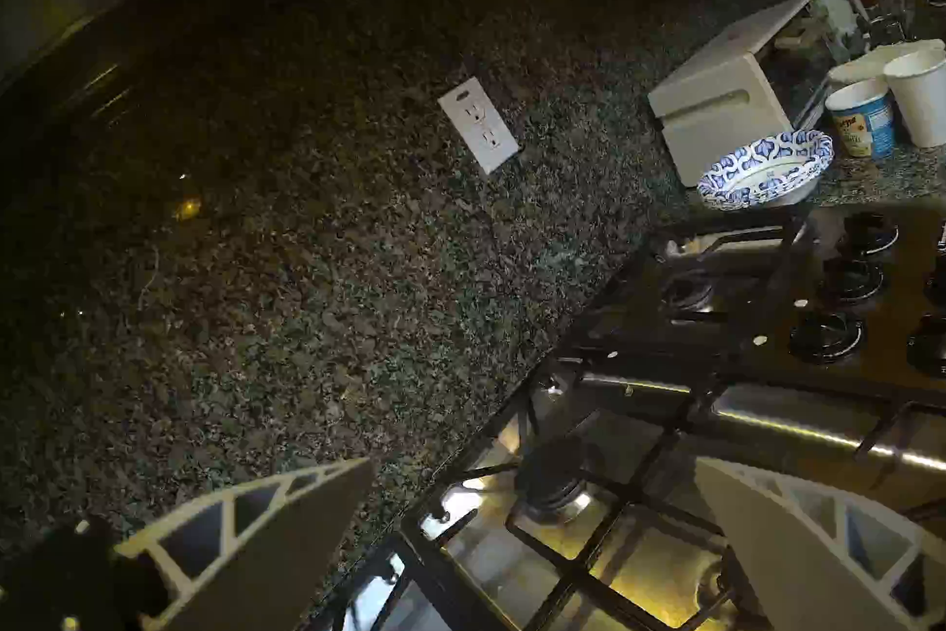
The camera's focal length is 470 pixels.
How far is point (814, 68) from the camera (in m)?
0.698
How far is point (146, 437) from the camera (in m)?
0.417
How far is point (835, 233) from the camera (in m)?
0.502
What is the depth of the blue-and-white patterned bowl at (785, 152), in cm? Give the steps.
Physical span ≈ 17.6 cm
Edges: (699, 192), (833, 148)
Span in pixels = √((833 - 699)² + (192 - 148)²) = 141 px
Distance = focal length × physical span / span in pixels = 470 × 17.6 / 141 = 58.7 cm
